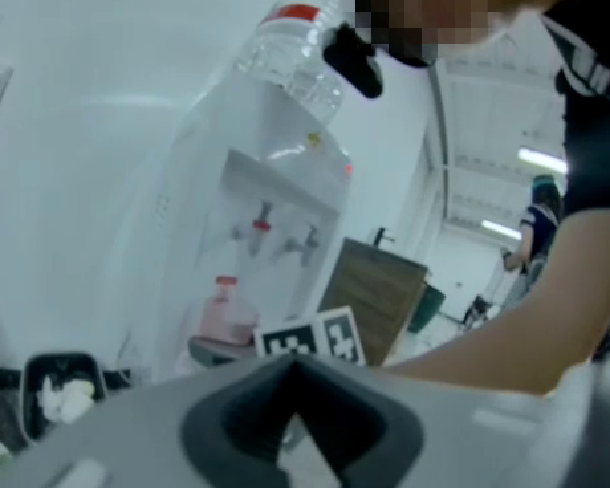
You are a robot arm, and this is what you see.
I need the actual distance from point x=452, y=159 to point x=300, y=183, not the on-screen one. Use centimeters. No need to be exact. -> 357 cm
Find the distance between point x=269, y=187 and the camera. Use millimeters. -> 266 mm
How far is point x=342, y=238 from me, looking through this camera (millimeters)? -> 1127 mm
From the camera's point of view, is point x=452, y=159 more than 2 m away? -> Yes
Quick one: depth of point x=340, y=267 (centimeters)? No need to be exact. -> 111 cm
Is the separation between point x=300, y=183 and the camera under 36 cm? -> Yes
